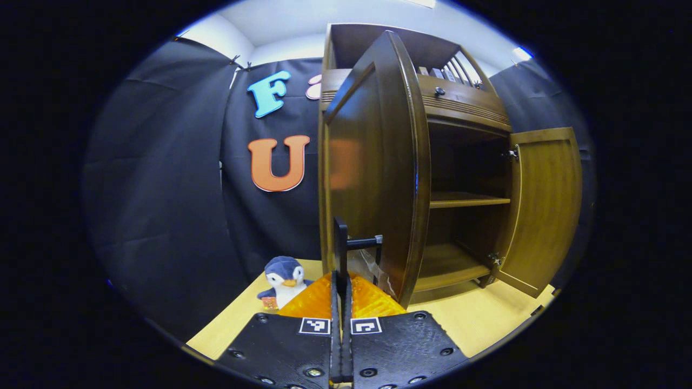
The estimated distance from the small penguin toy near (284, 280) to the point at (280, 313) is 32 cm.
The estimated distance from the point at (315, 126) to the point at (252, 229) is 66 cm.
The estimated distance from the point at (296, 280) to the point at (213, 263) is 52 cm.
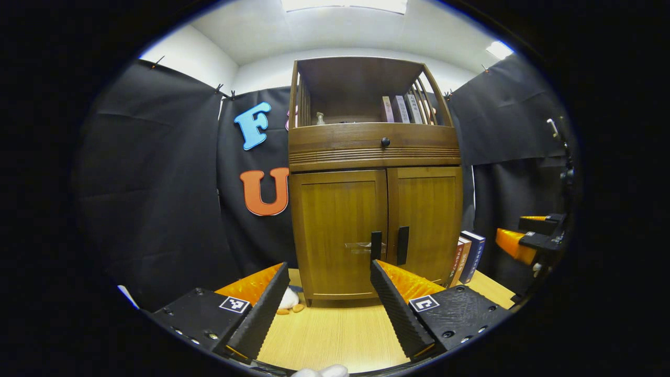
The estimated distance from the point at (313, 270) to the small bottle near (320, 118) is 74 cm.
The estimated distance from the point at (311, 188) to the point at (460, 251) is 60 cm.
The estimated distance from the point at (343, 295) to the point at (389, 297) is 50 cm.
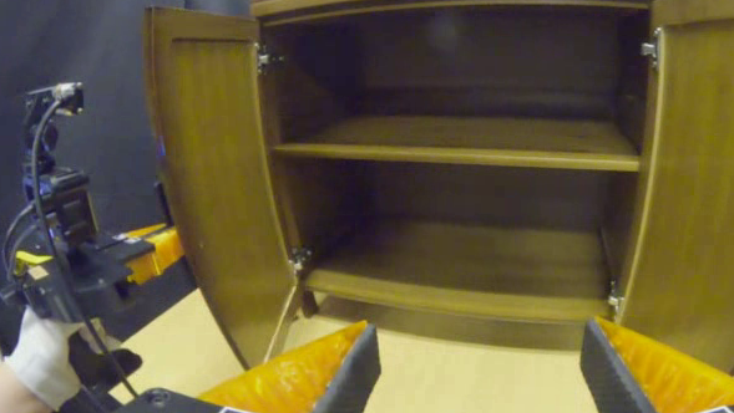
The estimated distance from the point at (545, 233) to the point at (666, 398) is 65 cm.
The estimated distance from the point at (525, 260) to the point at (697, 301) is 38 cm.
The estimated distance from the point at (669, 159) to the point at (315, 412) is 36 cm.
